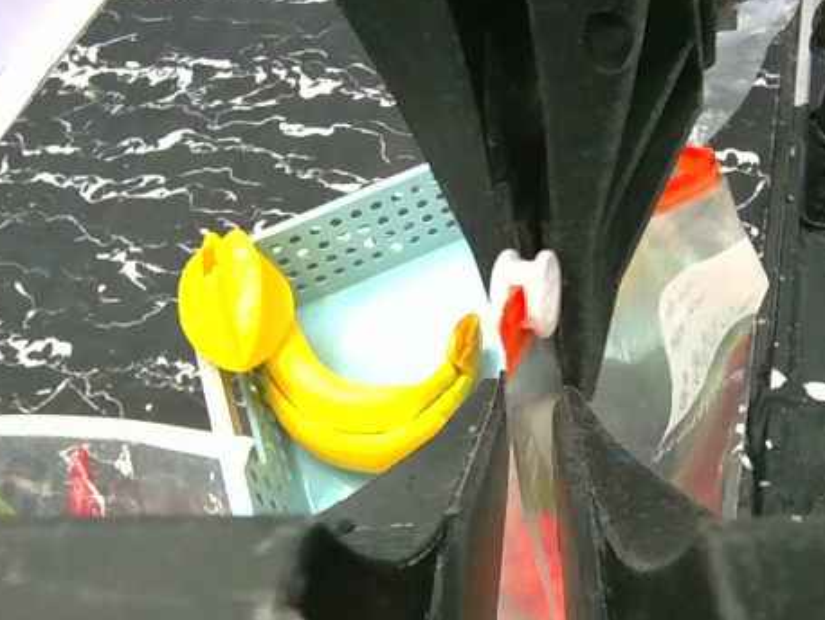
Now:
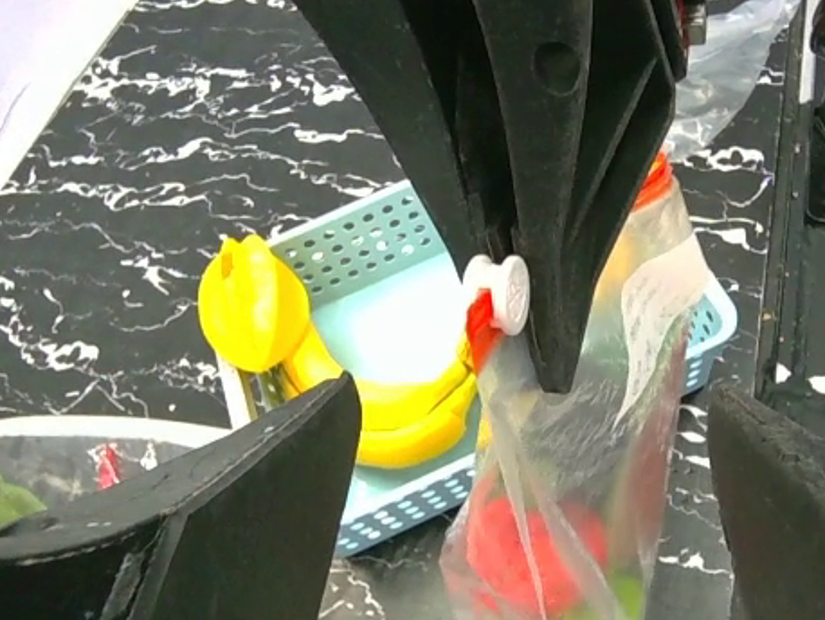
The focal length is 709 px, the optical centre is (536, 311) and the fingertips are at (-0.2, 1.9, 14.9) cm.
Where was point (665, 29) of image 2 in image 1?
[704, 10]
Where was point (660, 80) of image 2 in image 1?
[693, 66]
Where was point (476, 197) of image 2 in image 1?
[504, 186]
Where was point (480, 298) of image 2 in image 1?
[512, 296]
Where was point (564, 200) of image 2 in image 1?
[604, 191]
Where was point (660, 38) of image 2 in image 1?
[699, 19]
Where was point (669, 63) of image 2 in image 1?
[702, 49]
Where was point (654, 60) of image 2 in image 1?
[690, 43]
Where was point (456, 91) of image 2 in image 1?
[485, 69]
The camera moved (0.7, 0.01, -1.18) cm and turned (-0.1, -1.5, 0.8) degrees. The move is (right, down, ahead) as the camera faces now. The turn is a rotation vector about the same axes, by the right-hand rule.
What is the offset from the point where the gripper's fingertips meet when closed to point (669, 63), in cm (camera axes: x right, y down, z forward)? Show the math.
Same point in image 1: (702, 49)
Lens distortion: small
Corrected for the turn = (702, 49) rotated by (0.1, 1.5, -0.8) degrees = (718, 43)
Shift in x = 718 - 669 = 49 px
Pixels from centre = 718 - 536 = 182 px
Depth = (focal length · move right - pixels from centre · move ahead) / shift = (709 · 0.7 - 182 · (-1.18)) / 49 = (496.3 - (-214.76)) / 49 = 711.06 / 49 = 14.5 cm
Right of the camera = (x - centre x) · depth / focal length = (669 - 536) · 14.5 / 709 = 2.7 cm
Down from the camera = (y - centre y) · depth / focal length = (63 - 311) · 14.5 / 709 = -5.1 cm
Offset = (right, down, depth) - fingertips = (2.7, -5.1, 14.5) - (-0.2, 1.9, 14.9) = (2.9, -7.0, -0.4) cm
Is that point where the fingertips would close? no
